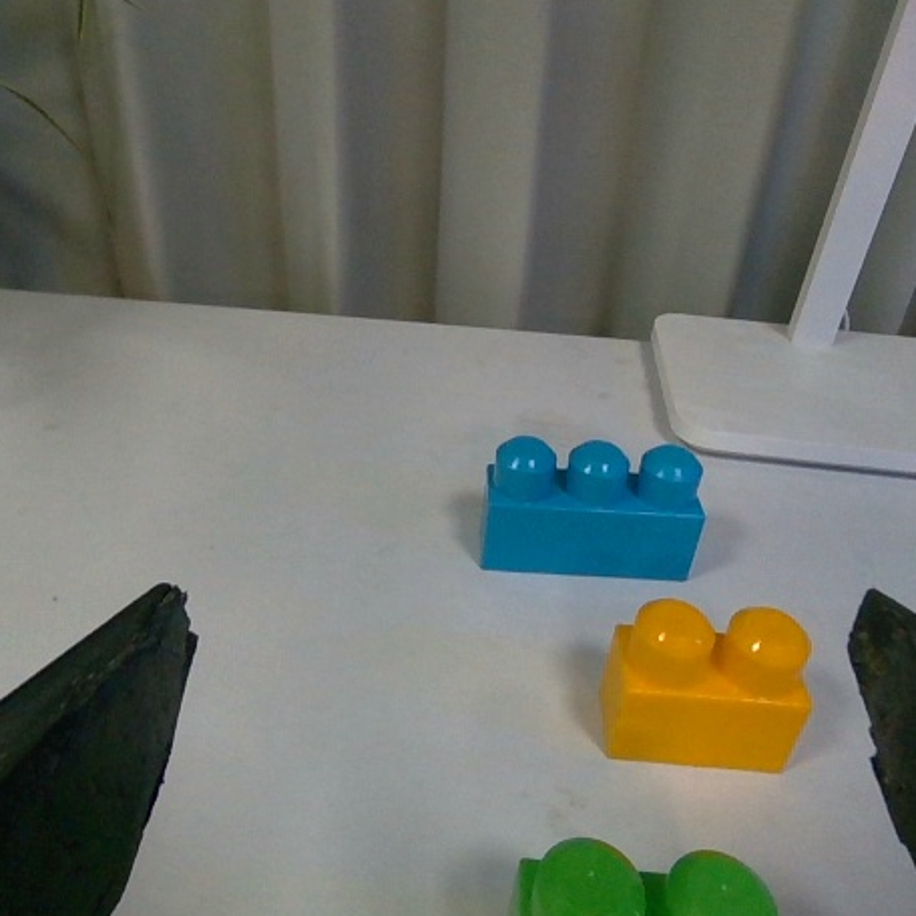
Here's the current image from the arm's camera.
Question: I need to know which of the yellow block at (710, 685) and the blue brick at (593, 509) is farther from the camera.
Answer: blue brick

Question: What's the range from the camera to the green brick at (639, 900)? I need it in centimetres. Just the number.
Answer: 19.4

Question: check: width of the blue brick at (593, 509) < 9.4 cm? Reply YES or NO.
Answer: YES

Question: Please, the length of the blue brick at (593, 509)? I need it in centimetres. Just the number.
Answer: 9.7

